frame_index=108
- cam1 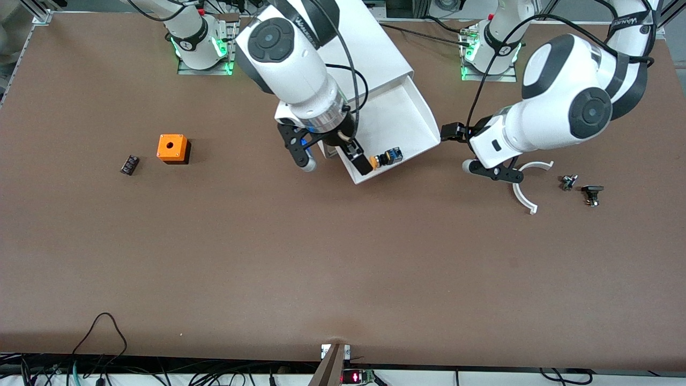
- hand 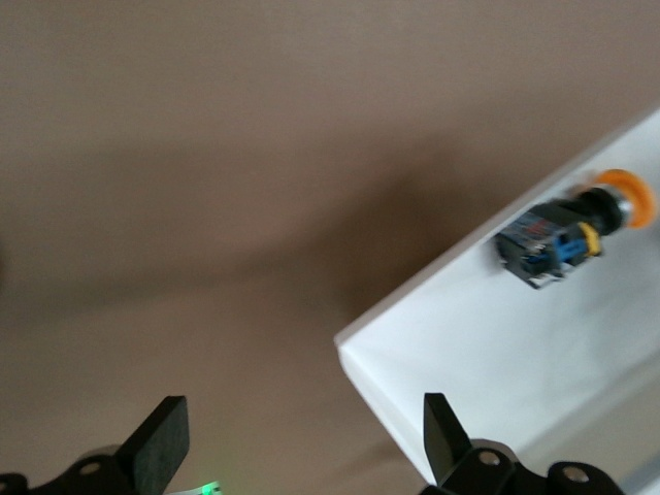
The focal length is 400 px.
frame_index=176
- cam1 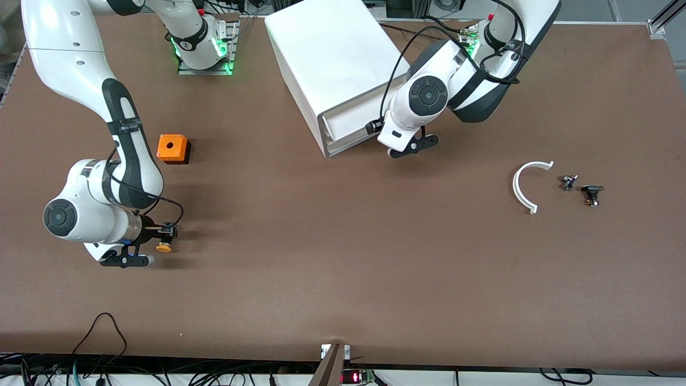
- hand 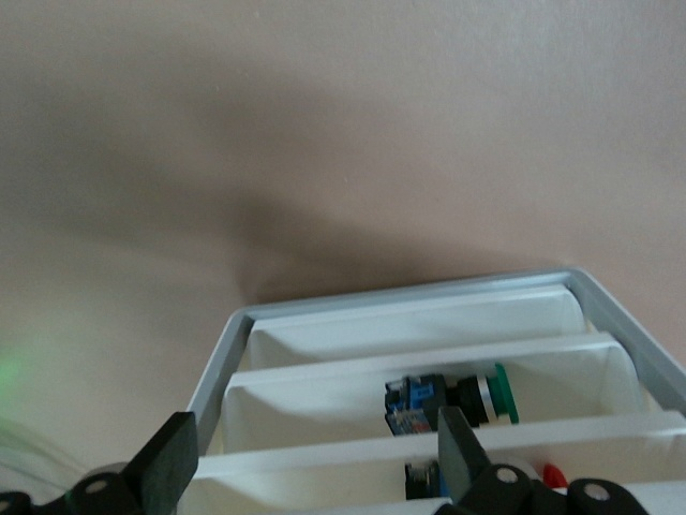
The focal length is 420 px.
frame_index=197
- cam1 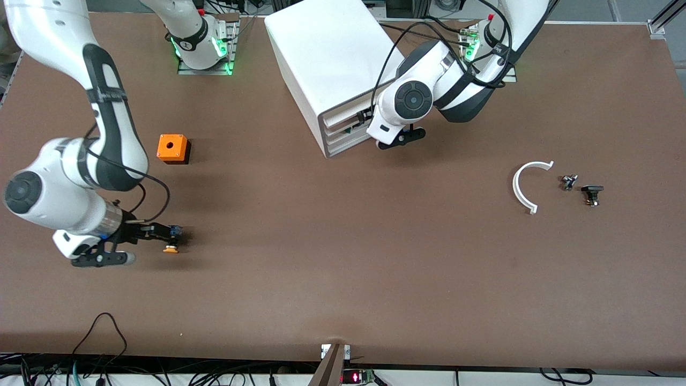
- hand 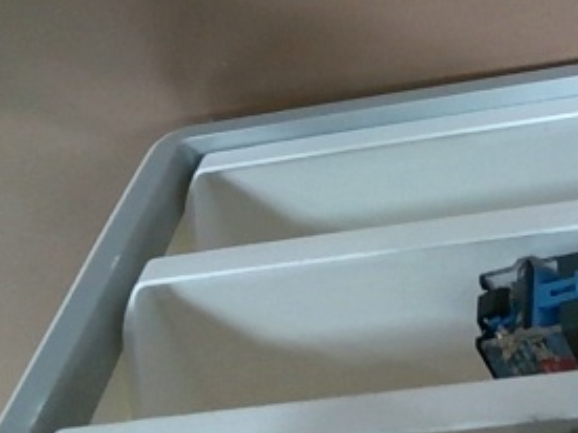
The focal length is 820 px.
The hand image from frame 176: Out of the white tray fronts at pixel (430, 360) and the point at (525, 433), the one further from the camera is the white tray fronts at pixel (430, 360).
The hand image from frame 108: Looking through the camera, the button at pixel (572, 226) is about 9.9 inches away.
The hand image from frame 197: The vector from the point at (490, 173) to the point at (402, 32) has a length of 2.4 inches.
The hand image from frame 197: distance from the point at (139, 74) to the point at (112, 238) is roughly 3.1 inches
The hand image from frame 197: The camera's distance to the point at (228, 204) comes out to 12.3 inches.
